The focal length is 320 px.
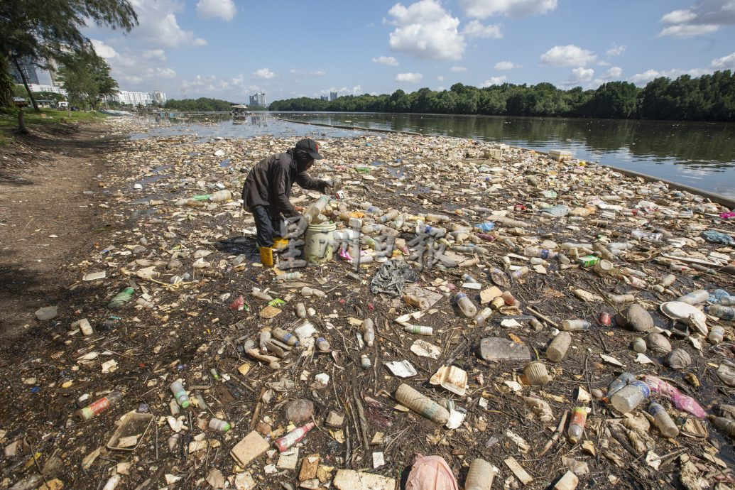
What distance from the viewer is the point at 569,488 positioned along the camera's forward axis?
6.05ft

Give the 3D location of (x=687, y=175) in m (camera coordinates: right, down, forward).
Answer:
(12.51, -2.73, 12.52)

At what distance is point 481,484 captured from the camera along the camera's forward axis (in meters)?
1.83

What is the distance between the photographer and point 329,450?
2037mm

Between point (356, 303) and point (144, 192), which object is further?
point (144, 192)

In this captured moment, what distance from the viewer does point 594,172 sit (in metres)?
10.5

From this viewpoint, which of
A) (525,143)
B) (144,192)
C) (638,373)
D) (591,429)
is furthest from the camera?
(525,143)

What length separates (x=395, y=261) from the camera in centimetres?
415

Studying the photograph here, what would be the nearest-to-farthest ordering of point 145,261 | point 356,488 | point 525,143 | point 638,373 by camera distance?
point 356,488
point 638,373
point 145,261
point 525,143

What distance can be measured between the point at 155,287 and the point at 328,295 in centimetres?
200

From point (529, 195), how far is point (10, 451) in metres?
8.89

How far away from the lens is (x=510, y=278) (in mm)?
4078

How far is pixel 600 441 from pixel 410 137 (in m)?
19.4

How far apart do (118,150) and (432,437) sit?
1678 centimetres

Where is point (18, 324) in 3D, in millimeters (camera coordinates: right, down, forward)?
(-3200, 733, 2943)

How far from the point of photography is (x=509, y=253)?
15.4 feet

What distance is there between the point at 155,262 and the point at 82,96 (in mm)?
57821

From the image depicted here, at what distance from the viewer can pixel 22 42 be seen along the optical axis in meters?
14.3

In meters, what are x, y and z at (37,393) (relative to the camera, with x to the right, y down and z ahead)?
(-2.36, 1.06, 2.30)

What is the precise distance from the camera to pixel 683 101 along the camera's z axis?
50.3 meters

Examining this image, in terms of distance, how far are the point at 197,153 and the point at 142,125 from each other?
980 inches

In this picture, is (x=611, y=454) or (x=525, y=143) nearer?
(x=611, y=454)

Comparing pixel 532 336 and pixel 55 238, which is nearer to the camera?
pixel 532 336
